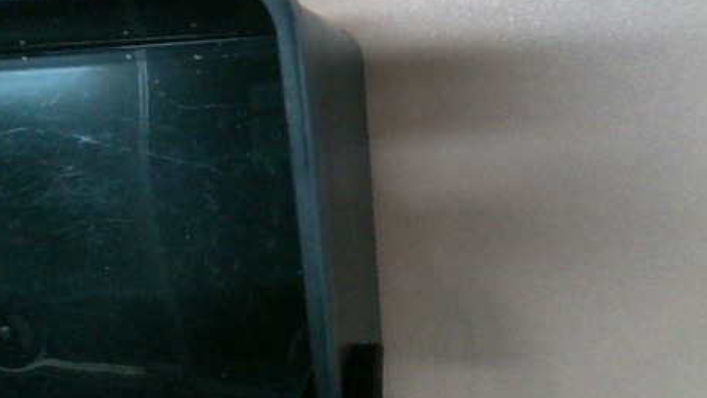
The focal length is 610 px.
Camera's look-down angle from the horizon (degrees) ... 68
